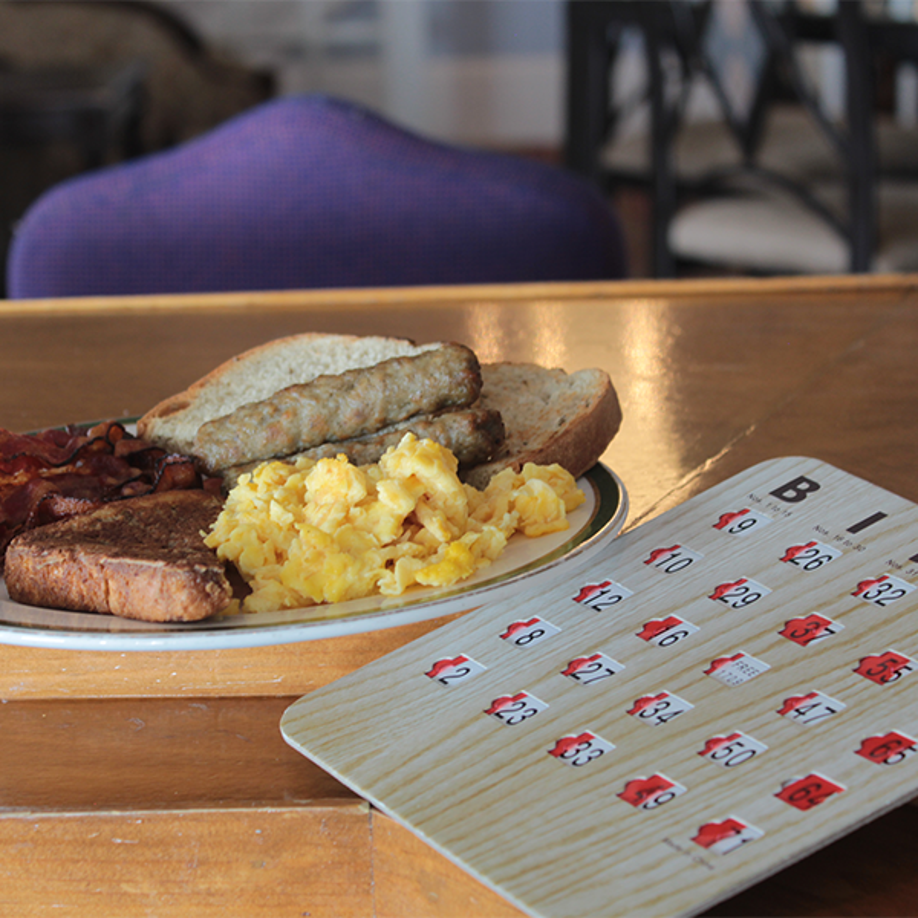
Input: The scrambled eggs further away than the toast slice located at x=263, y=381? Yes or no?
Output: no
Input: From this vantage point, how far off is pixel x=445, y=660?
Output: It's about 53.7 centimetres away.
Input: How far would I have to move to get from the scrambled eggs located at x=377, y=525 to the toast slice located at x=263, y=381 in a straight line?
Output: ~21.0 centimetres
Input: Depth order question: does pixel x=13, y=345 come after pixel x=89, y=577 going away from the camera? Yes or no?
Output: yes
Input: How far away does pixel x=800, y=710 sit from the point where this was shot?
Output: Depth: 50.0 centimetres.
